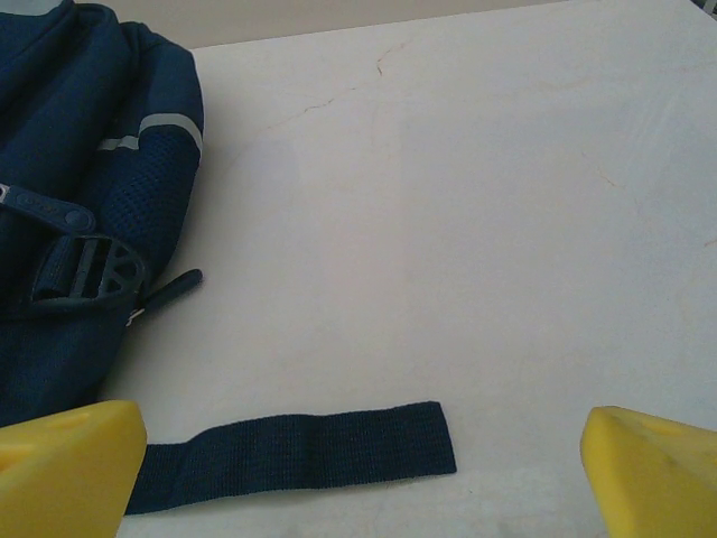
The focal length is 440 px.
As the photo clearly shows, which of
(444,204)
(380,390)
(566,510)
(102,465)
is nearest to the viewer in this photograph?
(102,465)

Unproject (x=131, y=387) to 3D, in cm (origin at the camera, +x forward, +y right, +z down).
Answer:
(18.0, -9.3, 4.9)

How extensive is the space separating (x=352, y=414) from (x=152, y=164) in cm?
14.3

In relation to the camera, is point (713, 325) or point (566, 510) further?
point (713, 325)

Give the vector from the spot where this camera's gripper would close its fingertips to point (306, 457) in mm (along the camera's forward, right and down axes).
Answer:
(52, -18, 29)

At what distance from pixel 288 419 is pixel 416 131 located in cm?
18.9

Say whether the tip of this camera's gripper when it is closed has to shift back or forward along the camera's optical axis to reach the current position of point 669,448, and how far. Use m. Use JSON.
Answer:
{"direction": "back", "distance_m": 0.022}

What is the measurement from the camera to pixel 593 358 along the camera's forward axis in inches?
6.57

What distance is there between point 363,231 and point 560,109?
0.15 m

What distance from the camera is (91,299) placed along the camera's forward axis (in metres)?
0.15

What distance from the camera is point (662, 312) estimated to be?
175 mm

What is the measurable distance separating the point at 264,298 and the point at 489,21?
30.3cm

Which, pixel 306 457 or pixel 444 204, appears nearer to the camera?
pixel 306 457

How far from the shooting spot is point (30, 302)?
0.498 feet

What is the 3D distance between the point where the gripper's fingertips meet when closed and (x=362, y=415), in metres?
0.07

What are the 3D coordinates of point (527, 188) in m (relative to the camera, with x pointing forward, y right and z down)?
(0.227, 0.088, -0.042)

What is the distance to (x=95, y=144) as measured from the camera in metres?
0.21

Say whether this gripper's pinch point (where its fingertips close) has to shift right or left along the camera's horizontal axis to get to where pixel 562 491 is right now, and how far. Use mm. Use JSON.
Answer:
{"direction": "right", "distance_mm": 65}

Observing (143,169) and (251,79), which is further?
(251,79)

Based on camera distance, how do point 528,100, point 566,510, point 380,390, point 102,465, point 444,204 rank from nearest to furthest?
point 102,465, point 566,510, point 380,390, point 444,204, point 528,100

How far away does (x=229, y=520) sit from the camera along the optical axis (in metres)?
0.14

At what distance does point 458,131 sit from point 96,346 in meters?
0.22

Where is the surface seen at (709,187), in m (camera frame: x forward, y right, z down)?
(0.216, 0.175, -0.040)

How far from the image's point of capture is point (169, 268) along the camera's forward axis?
8.62 inches

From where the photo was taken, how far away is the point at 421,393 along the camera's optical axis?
0.17m

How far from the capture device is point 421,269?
202 mm

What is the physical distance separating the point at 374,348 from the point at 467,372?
0.124ft
